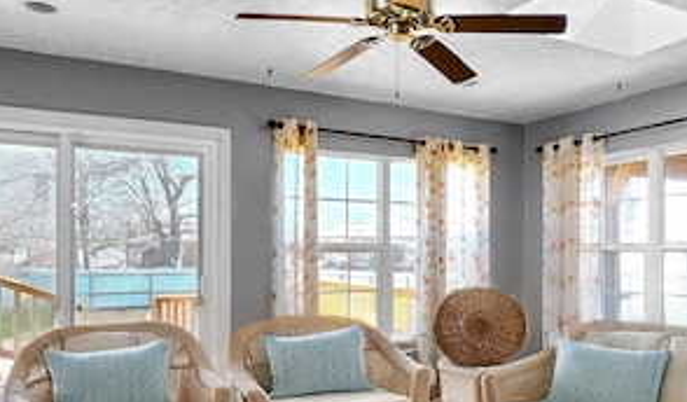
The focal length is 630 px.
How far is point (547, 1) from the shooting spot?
2977 mm

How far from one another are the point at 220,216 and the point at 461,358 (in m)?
1.89

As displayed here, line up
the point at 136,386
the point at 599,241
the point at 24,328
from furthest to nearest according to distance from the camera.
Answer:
the point at 599,241, the point at 24,328, the point at 136,386

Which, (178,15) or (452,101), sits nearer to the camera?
(178,15)

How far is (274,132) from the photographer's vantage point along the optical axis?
4.49 m

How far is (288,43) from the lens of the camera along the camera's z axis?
365cm

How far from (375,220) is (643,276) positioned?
2.09 metres

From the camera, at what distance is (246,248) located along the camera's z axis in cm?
442

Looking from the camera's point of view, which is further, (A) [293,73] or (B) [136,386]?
(A) [293,73]

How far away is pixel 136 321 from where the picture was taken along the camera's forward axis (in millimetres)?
4133

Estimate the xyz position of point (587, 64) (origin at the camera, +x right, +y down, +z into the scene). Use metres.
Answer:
(1.53, -0.84, 3.86)

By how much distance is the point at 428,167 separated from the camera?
4.98 meters

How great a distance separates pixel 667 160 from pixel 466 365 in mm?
2091

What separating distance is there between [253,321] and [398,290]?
126 cm

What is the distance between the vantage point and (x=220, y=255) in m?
4.32

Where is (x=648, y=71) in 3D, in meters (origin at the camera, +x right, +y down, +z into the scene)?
(1.98, -0.83, 3.99)

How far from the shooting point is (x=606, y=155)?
477cm

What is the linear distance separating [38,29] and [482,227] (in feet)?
11.1

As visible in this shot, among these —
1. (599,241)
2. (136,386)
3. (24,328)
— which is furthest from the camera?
(599,241)

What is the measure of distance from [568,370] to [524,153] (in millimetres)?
2768

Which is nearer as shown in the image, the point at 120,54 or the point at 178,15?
the point at 178,15

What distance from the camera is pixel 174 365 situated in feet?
11.8

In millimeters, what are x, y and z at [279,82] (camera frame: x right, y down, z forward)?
(-432, -811, 4492)
